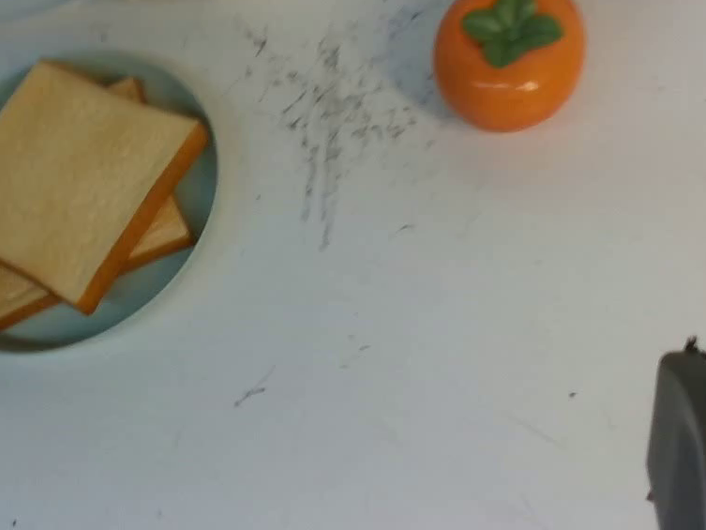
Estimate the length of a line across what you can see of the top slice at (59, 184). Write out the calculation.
Physical size ≈ 11.1 cm
Opposite edges: (6, 265), (118, 97)
Apparent size = √((118 - 6)² + (265 - 97)²) = 202 px
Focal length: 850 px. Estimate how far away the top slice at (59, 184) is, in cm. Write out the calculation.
Distance = focal length × physical size / apparent size = 850 × 11.1 / 202 = 46.7 cm
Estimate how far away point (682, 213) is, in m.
0.455
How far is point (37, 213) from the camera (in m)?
0.463
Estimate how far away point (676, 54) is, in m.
0.495
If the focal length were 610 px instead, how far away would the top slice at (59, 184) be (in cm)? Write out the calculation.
Distance = focal length × physical size / apparent size = 610 × 11.1 / 202 = 33.5 cm
